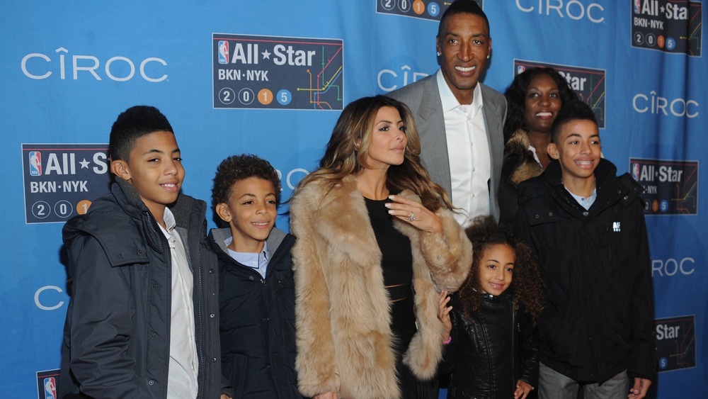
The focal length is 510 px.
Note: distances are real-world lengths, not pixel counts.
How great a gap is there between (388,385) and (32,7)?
2.53 meters

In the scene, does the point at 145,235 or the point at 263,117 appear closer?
the point at 145,235

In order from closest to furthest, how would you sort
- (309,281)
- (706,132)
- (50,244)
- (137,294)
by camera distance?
(137,294) < (309,281) < (50,244) < (706,132)

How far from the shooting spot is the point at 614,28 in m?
3.79

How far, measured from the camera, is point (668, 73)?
13.1 feet

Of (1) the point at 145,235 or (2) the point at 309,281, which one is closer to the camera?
(1) the point at 145,235

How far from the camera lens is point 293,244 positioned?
89.5 inches

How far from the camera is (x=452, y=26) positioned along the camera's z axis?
9.41 feet

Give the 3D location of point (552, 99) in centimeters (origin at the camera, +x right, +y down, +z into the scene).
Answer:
(125, -63, 320)

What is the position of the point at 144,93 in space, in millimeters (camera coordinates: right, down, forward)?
(-1124, -567, 2732)

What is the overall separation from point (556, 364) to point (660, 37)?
284 cm

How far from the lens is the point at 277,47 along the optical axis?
116 inches

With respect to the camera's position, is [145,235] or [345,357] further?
[345,357]

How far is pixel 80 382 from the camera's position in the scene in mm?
1726

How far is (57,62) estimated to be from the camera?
261 cm

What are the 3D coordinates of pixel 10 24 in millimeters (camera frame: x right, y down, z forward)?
(-1712, -873, 2537)

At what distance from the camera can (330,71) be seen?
9.98 ft

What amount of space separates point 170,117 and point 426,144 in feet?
4.62

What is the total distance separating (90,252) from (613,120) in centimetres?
362

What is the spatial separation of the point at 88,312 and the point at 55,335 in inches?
50.4

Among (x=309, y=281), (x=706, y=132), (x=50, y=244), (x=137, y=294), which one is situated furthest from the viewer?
(x=706, y=132)

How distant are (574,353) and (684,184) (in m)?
2.33

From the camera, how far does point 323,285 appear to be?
2227 millimetres
